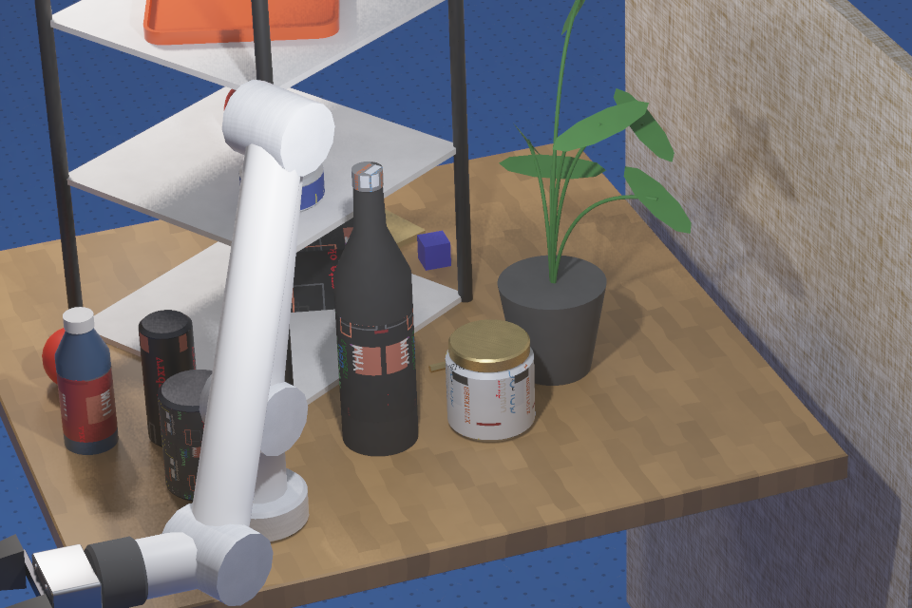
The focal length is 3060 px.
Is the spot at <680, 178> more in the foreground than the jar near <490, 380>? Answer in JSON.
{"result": false}

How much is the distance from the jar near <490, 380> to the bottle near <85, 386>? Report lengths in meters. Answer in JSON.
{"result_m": 0.40}

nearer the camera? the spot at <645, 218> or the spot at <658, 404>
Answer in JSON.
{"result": "spot at <658, 404>"}

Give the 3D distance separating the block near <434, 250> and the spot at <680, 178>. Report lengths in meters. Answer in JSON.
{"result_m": 0.33}

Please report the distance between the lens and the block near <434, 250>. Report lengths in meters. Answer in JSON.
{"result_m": 3.32}

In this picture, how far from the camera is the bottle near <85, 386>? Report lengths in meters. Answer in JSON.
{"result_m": 2.99}

